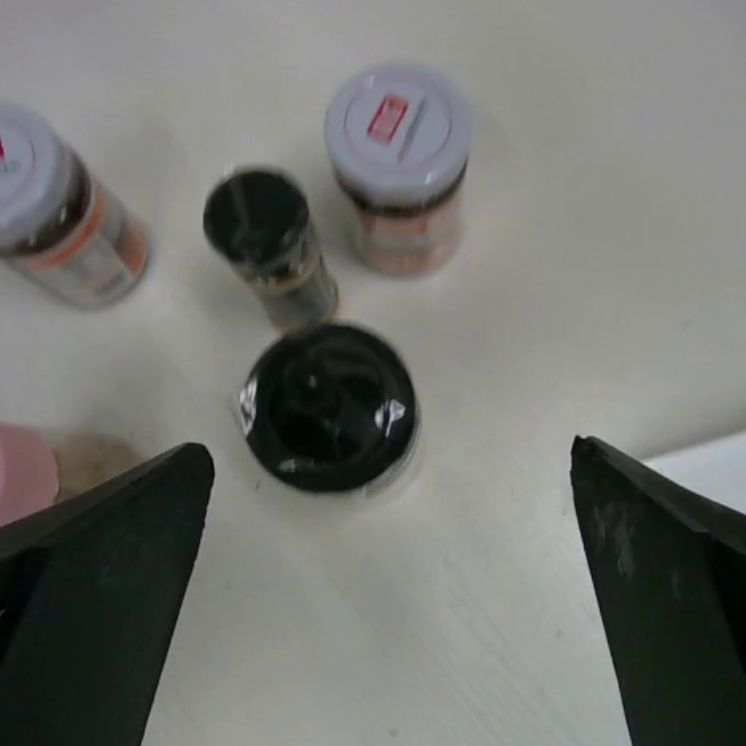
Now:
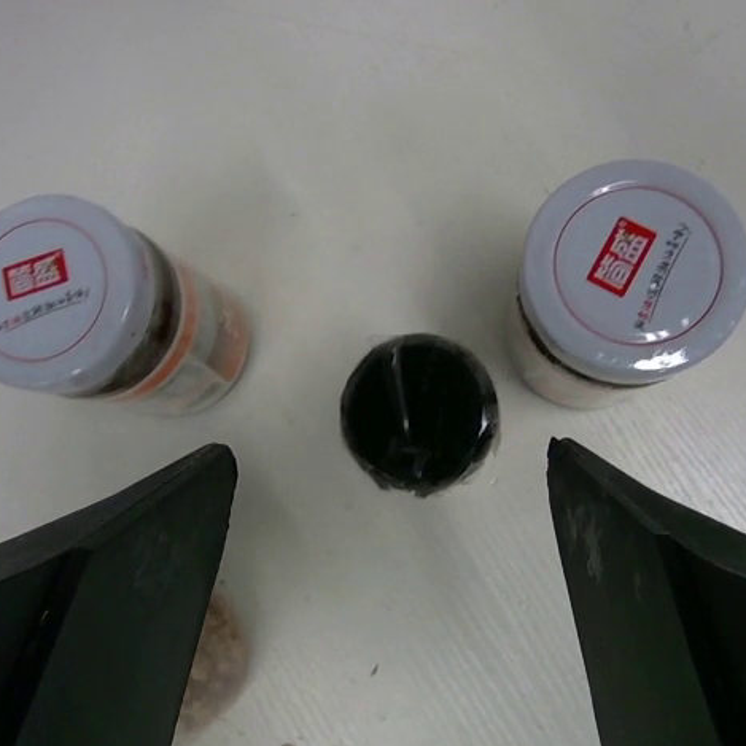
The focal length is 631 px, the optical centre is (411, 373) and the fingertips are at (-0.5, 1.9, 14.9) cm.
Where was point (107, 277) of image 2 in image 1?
[34, 159]
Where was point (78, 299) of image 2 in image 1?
[12, 171]
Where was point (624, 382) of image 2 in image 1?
[412, 204]
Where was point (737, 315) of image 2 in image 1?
[464, 148]
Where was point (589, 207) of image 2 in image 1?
[365, 91]
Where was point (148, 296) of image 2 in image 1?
[65, 175]
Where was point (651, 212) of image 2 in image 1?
[404, 90]
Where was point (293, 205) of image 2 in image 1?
[181, 149]
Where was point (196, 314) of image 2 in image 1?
[104, 204]
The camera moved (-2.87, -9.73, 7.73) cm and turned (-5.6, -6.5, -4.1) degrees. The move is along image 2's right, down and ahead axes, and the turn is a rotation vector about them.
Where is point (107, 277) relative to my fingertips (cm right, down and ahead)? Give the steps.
Match in image 1: (34, 159)
Lens distortion: small
Without the rotation = (34, 159) rotated by (5.6, 6.5, 4.1) degrees = (130, 79)
Parallax in y = 79 − 277 = -198 px
Pixels from centre = 79 − 373 = -294 px
Depth = (focal length × move down − pixels from centre × move ahead) ÷ parallax = (631 × (-9.73) − (-294) × 7.73) ÷ (-198) = (-6139.63 − (-2272.62)) ÷ (-198) = -3867.01 ÷ (-198) = 19.5 cm
Right of the camera = (x − centre x) × depth ÷ focal length = (107 − 411) × 19.5 ÷ 631 = -9.4 cm
Down from the camera = (y − centre y) × depth ÷ focal length = (277 − 373) × 19.5 ÷ 631 = -3.0 cm
From the fingertips = (right, down, depth) − fingertips = (-9.4, -3.0, 19.5) − (-0.5, 1.9, 14.9) = (-8.9, -4.9, 4.6) cm
Between the fingers? no
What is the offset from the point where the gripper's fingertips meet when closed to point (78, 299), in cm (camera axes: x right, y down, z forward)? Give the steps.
Match in image 1: (12, 171)
Lens distortion: small
Without the rotation = (12, 171) rotated by (5.6, 6.5, 4.1) degrees = (110, 90)
Parallax in y = 90 − 299 = -209 px
Pixels from centre = 90 − 373 = -283 px
Depth = (focal length × move down − pixels from centre × move ahead) ÷ parallax = (631 × (-9.73) − (-283) × 7.73) ÷ (-209) = (-6139.63 − (-2187.59)) ÷ (-209) = -3952.04 ÷ (-209) = 18.9 cm
Right of the camera = (x − centre x) × depth ÷ focal length = (78 − 411) × 18.9 ÷ 631 = -10.0 cm
Down from the camera = (y − centre y) × depth ÷ focal length = (299 − 373) × 18.9 ÷ 631 = -2.2 cm
From the fingertips = (right, down, depth) − fingertips = (-10.0, -2.2, 18.9) − (-0.5, 1.9, 14.9) = (-9.5, -4.1, 4.0) cm
Between the fingers? no
